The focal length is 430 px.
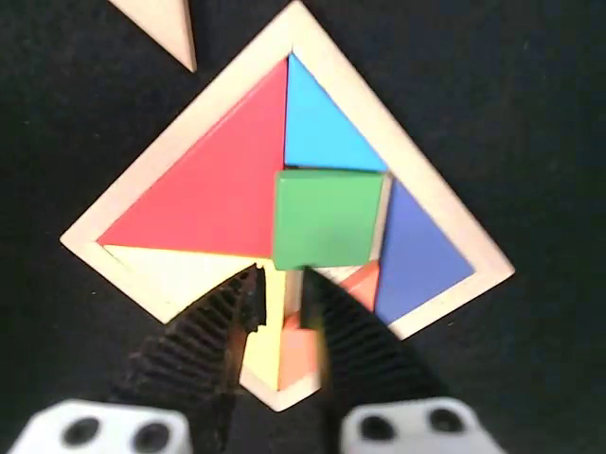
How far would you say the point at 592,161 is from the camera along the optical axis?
0.151 metres

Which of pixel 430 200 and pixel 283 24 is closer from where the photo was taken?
pixel 283 24

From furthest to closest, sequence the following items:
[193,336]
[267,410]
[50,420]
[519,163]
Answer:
[267,410] > [519,163] > [193,336] > [50,420]

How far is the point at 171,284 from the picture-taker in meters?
0.174

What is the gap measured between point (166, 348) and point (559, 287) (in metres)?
0.157

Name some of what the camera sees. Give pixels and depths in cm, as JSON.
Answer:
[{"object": "green square", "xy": [327, 218], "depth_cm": 14.9}]

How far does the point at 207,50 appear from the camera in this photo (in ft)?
0.446

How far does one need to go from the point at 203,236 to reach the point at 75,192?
0.159 feet

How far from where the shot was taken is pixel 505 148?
149 mm

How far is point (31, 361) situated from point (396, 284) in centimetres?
16.7

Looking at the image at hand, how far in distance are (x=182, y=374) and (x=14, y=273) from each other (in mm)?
125

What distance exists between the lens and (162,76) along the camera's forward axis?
13.9cm

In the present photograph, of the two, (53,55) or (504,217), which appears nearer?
(53,55)

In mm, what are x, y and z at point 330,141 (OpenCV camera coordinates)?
(11, -27, 145)

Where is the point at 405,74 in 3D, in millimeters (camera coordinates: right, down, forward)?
(35, -47, 139)

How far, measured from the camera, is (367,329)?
0.340 ft

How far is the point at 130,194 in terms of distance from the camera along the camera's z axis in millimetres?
155

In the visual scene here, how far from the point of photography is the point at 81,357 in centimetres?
19.5
